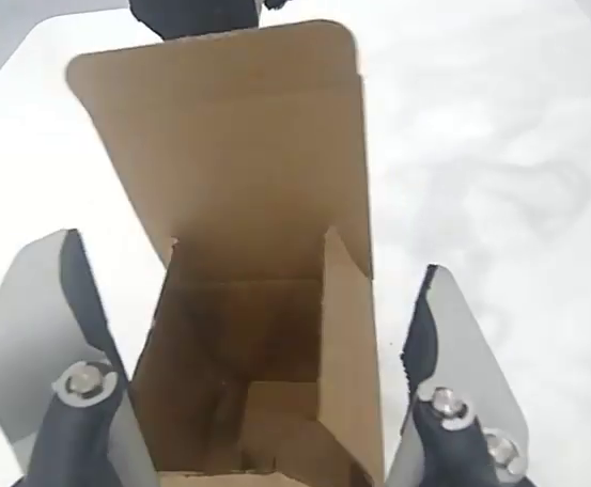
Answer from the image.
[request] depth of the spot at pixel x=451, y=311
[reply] 4.3in.
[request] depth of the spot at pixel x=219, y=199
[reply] 6.8in.
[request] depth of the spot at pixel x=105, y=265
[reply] 13.0in.
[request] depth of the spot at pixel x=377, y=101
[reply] 17.2in.
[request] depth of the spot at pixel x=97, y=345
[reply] 3.7in.
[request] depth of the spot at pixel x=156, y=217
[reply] 7.1in.
